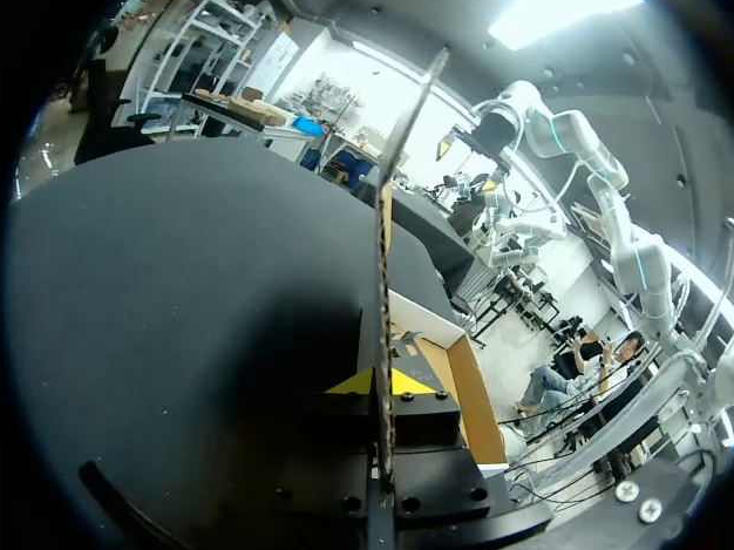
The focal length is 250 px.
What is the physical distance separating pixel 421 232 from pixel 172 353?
119.1 cm

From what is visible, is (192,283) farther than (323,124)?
No

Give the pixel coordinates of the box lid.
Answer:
(387, 251)

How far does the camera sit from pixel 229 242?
0.814 ft

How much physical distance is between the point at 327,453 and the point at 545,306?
647.4 cm

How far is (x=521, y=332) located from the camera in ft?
12.45

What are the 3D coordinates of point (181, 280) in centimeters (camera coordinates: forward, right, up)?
(17.2, -16.3, -0.4)

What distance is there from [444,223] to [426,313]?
1394 millimetres

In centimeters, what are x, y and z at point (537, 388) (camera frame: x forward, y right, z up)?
(143.7, 132.4, -88.3)

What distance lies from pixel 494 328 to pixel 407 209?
2.64 metres

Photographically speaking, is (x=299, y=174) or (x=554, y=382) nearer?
(x=299, y=174)

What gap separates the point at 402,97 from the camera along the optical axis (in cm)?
367.0

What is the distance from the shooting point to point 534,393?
1453mm

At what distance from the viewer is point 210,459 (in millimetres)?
90

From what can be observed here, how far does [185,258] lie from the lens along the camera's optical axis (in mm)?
192

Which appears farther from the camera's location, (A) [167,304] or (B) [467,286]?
(B) [467,286]

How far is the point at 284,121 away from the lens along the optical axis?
1287mm

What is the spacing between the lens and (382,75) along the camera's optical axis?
11.391ft
